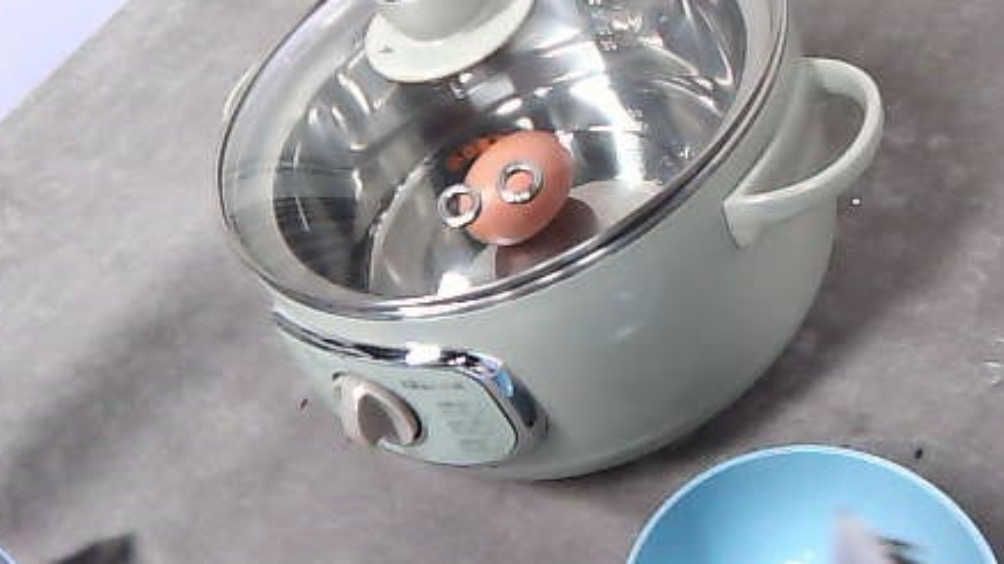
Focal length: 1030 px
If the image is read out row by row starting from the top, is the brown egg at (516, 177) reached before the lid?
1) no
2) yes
1
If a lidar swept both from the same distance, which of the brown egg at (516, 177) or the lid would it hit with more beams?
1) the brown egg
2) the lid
2
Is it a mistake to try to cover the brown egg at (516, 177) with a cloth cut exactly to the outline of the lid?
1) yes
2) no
2
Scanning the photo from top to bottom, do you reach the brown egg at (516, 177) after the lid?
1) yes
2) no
1
